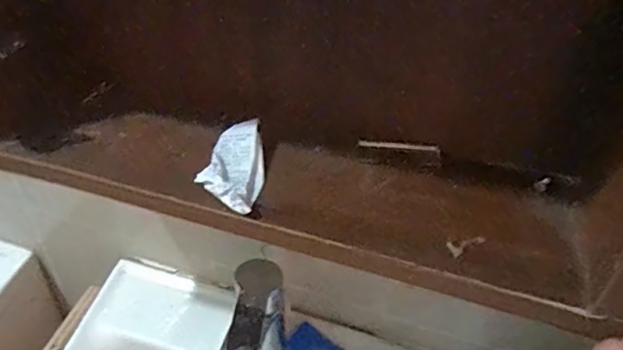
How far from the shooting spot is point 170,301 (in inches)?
27.25

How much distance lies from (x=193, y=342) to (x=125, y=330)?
0.09 m

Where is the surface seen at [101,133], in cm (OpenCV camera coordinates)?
(-18.1, -3.5, 44.8)

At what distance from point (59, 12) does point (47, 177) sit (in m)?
0.24

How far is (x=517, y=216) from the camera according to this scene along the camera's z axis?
40.5 centimetres

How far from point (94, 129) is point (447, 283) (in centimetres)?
30.4

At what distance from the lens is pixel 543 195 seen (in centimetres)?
41.7

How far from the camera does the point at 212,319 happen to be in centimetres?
70.0

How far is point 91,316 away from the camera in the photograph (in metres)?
0.66

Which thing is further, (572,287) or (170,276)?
(170,276)

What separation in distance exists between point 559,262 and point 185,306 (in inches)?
18.43

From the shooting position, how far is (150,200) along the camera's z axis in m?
0.41

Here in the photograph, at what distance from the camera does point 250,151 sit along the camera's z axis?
42.2cm

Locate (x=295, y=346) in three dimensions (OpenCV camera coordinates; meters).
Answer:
(-0.023, 0.202, 0.653)

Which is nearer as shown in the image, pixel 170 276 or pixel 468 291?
pixel 468 291

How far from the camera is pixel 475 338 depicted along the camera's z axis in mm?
629

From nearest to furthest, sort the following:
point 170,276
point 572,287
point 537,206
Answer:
point 572,287 → point 537,206 → point 170,276

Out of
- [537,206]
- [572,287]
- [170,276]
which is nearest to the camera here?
[572,287]

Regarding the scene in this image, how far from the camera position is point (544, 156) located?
0.45 m

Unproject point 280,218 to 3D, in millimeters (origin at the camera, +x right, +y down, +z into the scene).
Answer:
(-24, 31, 394)

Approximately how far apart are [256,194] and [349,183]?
0.07 m

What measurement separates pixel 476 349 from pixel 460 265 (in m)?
0.31
